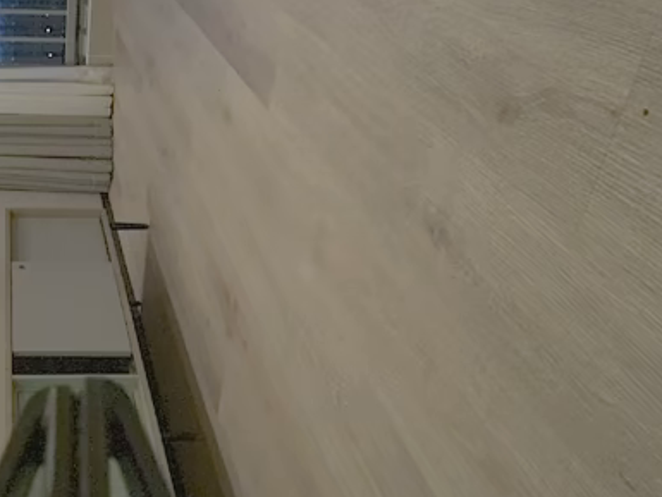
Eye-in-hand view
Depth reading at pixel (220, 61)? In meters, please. 2.11 metres.
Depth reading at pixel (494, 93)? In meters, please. 0.99 metres.
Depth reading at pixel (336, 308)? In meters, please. 1.41 metres.
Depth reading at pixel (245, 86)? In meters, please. 1.90 metres.
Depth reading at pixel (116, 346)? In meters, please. 2.17 metres.
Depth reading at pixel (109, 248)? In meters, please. 2.64 metres.
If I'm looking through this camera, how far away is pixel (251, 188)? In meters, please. 1.85 metres.
